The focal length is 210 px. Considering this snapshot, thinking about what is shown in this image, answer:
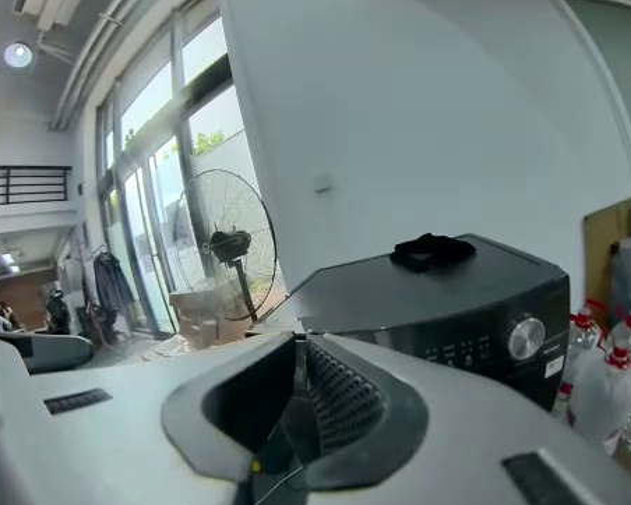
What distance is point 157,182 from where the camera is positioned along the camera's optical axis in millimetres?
1997

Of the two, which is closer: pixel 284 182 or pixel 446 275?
pixel 446 275

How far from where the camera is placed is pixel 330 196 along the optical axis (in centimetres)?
108.4

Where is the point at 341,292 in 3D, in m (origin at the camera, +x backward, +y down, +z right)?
(-0.518, 0.098, 0.063)

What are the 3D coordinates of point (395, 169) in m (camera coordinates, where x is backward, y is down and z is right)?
(-0.953, -0.398, 0.397)

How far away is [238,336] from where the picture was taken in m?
1.362

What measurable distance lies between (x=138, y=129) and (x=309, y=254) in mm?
2687

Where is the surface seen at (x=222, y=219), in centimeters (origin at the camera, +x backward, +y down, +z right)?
(-102.8, -16.5, -48.2)

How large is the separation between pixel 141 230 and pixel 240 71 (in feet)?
7.603

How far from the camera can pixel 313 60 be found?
3.044 feet

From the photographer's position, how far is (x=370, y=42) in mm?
815

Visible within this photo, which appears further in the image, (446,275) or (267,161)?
(267,161)

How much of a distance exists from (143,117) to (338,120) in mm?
2759

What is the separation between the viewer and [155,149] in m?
1.905

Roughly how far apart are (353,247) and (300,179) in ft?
1.546

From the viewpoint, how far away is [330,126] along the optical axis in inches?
39.33

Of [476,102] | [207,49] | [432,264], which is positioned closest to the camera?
[432,264]

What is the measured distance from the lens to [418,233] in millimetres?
984

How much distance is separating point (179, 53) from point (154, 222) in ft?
6.832

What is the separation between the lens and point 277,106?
1.057 meters

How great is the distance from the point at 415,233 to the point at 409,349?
81.2 cm

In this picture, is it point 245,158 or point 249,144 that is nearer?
point 249,144

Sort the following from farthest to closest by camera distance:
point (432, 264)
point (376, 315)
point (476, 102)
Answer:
point (476, 102)
point (432, 264)
point (376, 315)
